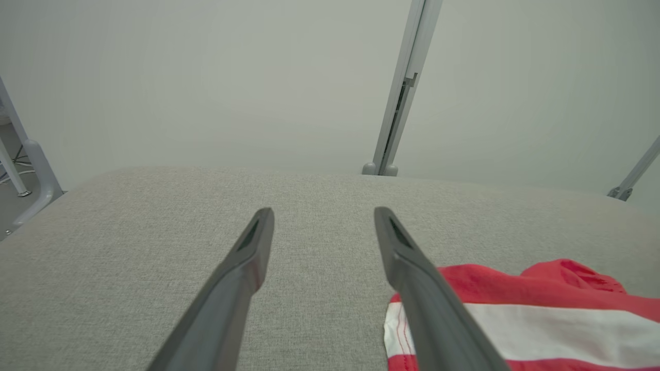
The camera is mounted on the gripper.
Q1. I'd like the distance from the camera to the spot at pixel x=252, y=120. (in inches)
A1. 26.6 in.

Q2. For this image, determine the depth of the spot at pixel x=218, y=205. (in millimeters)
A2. 307 mm.

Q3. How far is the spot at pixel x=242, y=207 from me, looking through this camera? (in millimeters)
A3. 309 mm.

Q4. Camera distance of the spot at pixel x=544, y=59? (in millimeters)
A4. 660 mm.

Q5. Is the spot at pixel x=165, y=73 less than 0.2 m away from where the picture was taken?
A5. No.

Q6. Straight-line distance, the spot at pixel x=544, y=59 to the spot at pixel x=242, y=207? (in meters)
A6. 0.859 m.

